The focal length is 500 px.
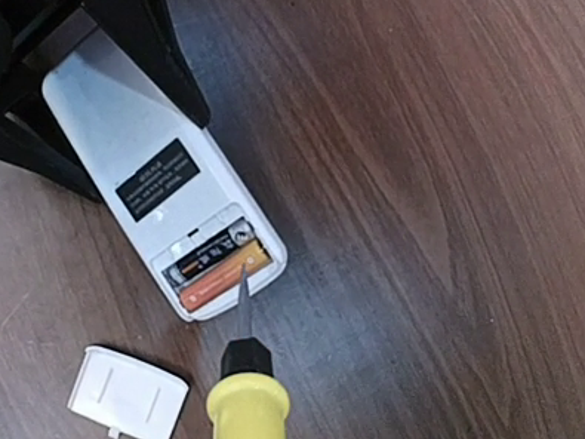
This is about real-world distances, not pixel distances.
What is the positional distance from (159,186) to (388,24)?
0.165 meters

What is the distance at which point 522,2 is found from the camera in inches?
11.66

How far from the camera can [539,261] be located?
260 millimetres

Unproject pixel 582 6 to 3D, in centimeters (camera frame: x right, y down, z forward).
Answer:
(21.9, -15.3, 30.9)

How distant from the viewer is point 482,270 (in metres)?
0.253

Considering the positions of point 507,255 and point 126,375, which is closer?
point 126,375

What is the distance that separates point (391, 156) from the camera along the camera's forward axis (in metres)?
0.255

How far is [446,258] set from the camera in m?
0.250

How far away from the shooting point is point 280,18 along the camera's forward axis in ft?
0.851

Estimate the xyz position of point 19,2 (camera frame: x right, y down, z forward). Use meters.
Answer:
(-0.091, -0.074, 0.142)

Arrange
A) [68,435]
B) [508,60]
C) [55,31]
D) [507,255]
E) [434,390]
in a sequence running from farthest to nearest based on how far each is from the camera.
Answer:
1. [508,60]
2. [507,255]
3. [434,390]
4. [68,435]
5. [55,31]

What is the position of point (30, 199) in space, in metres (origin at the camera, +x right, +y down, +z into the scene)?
(-0.125, -0.009, 0.218)

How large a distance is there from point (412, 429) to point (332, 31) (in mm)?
212

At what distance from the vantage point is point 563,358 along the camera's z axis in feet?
0.830

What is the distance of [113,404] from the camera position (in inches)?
8.12

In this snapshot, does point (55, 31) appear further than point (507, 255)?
No

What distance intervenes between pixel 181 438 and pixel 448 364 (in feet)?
0.441

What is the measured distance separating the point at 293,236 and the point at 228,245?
4.7 centimetres

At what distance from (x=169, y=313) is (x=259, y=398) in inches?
5.03

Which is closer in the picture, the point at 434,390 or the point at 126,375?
the point at 126,375

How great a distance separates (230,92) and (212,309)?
0.109 meters

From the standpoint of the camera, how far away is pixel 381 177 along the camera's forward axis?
25.2 centimetres

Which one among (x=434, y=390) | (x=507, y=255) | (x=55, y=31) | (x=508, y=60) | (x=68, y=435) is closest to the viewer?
(x=55, y=31)
